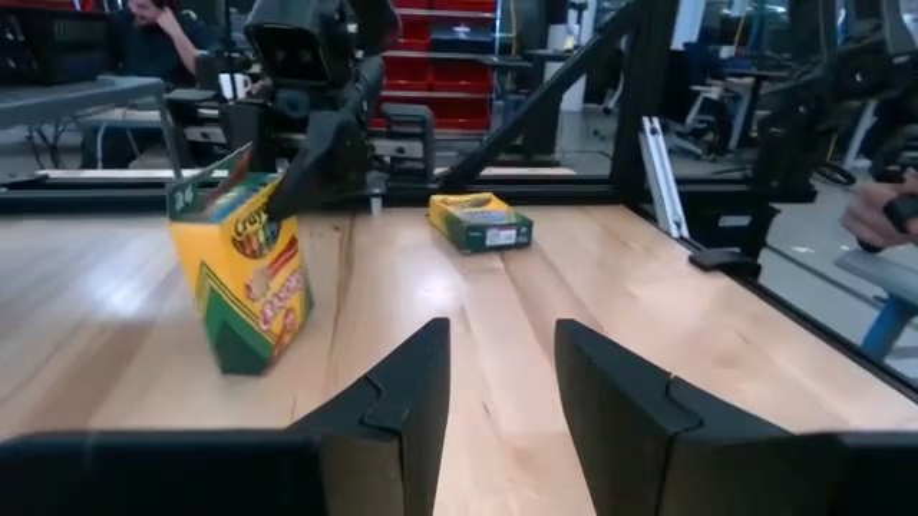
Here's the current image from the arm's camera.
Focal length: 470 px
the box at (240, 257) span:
11.3cm
